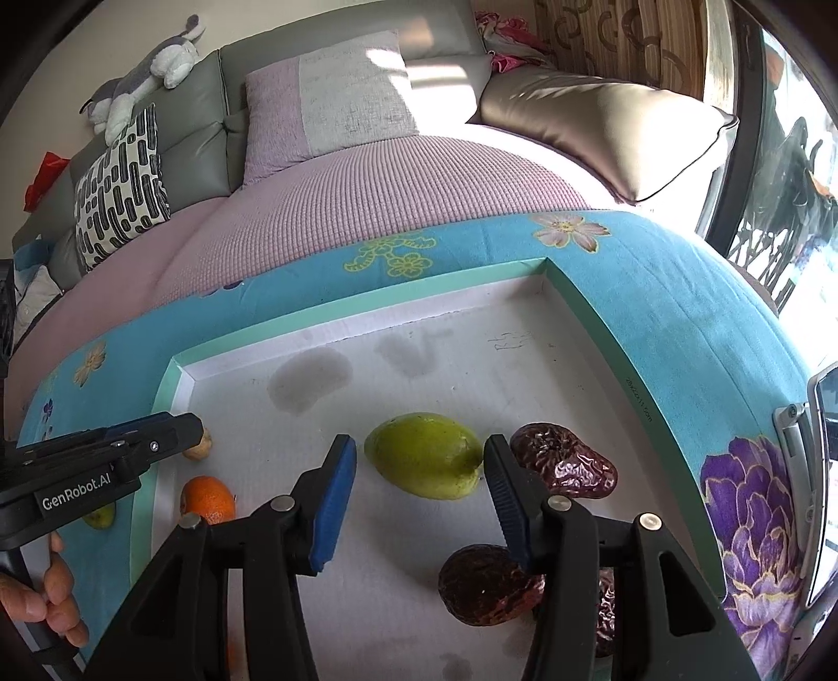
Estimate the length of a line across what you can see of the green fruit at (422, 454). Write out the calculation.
Real span ≈ 3.5 cm
Endpoints: (415, 494), (431, 413)
Span in the image = √((431 − 415)² + (494 − 413)²) = 83 px
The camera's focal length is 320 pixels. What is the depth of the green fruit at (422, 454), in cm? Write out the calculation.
Distance from the camera = focal length × real span / span in the image = 320 × 3.5 / 83 = 13.5 cm
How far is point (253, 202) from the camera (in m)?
0.437
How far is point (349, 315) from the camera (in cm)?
20.7
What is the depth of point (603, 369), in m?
0.162
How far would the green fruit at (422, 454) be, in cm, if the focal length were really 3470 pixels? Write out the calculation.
Distance from the camera = focal length × real span / span in the image = 3470 × 3.5 / 83 = 146.3 cm
